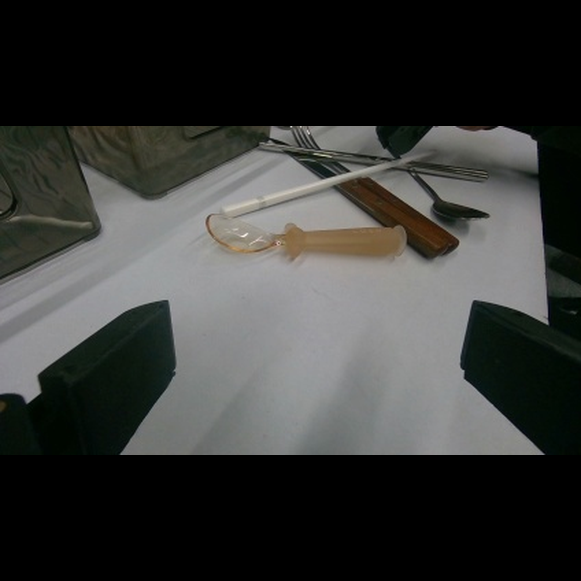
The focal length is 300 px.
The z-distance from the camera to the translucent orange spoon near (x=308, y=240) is 19 cm.
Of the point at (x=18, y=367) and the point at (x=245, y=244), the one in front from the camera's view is the point at (x=18, y=367).
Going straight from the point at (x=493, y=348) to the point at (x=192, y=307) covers 13 cm.
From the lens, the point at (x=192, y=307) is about 15 cm away.
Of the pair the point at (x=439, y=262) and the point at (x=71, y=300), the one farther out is the point at (x=439, y=262).
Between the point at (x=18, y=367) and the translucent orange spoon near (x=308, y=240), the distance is 16 cm.
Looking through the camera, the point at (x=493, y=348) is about 7 cm away.
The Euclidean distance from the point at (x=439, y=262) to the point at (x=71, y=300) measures 22 cm.
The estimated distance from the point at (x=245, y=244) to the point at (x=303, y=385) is 10 cm.
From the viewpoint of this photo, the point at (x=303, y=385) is 13 cm away.
